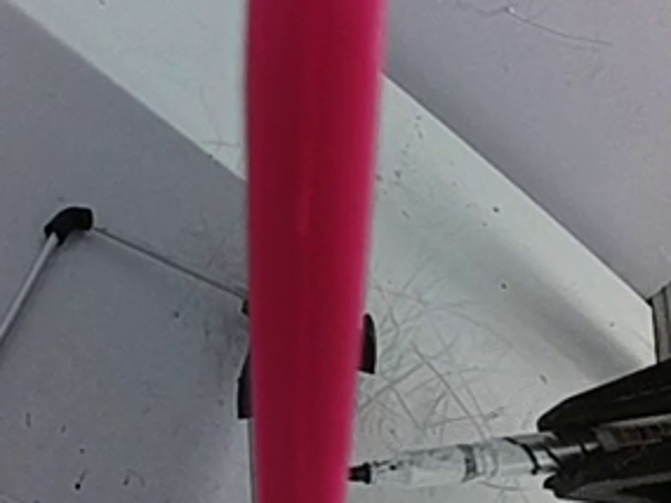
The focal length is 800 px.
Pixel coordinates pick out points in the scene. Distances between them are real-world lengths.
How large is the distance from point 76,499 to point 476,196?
1.446 feet

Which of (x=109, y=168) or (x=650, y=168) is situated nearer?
(x=109, y=168)

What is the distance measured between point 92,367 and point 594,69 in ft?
1.65

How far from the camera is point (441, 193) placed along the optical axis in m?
0.61

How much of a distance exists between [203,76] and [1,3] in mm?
143

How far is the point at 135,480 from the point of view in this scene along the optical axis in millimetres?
301

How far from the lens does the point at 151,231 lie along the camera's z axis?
0.40m

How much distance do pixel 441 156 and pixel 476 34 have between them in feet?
0.38

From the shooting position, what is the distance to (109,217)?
38.4 centimetres

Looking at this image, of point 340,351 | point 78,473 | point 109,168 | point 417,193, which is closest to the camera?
point 340,351

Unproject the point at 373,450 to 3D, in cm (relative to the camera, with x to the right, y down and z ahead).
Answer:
(1.9, 9.8, 38.8)

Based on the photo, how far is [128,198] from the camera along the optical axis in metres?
0.40

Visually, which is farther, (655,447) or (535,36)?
(535,36)

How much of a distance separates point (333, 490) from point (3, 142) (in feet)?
1.19

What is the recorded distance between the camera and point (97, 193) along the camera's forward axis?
0.39 meters

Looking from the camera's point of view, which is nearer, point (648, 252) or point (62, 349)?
point (62, 349)

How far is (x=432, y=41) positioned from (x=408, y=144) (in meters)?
0.11

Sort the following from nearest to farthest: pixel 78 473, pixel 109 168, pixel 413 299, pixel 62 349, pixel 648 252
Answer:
pixel 78 473 < pixel 62 349 < pixel 109 168 < pixel 413 299 < pixel 648 252

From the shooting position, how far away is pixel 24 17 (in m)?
0.44

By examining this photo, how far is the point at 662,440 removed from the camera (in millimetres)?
176

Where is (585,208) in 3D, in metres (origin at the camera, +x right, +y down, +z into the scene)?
(0.229, -0.038, 0.712)

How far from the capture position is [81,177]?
389 mm

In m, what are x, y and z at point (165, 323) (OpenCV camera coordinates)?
(-0.078, 0.033, 0.363)
